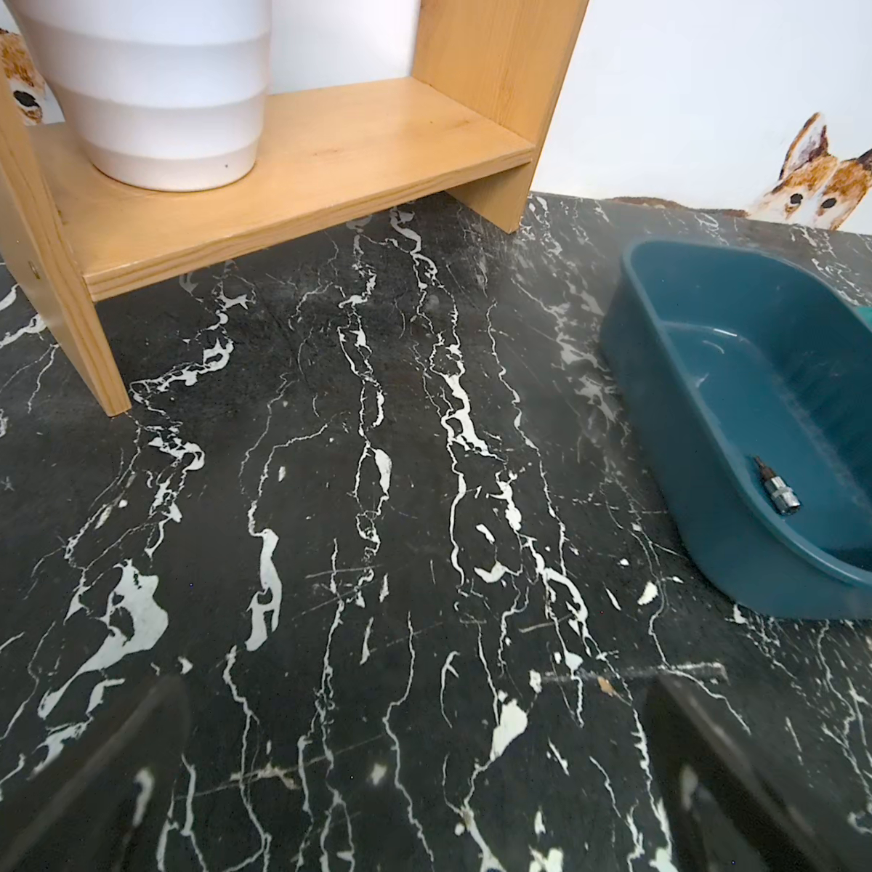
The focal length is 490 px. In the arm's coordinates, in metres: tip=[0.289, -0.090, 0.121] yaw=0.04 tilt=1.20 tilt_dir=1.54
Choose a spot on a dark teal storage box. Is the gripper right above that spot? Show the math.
Dark teal storage box: pixel (751, 368)
Going straight down, the gripper lands at: (366, 787)
Offset right in the image ≈ 0.276 m
Offset up in the image ≈ 0.254 m
Image right, in the arm's axes = (cos(yaw), sin(yaw)) = (cos(0.04), sin(0.04)) = (0.999, 0.040)
Image up, in the arm's axes = (-sin(yaw), cos(yaw)) = (-0.040, 0.999)
Move = offset right × image right + offset up × image up = 0.276 × (0.999, 0.040) + 0.254 × (-0.040, 0.999) = (0.266, 0.265) m
New position = tip + move = (0.289, -0.090) + (0.266, 0.265) = (0.555, 0.175) m
Distance to move = √(0.266² + 0.265²) = 0.375 m
Lined up (within 0.02 m)? 0.375 ≥ 0.02, so no
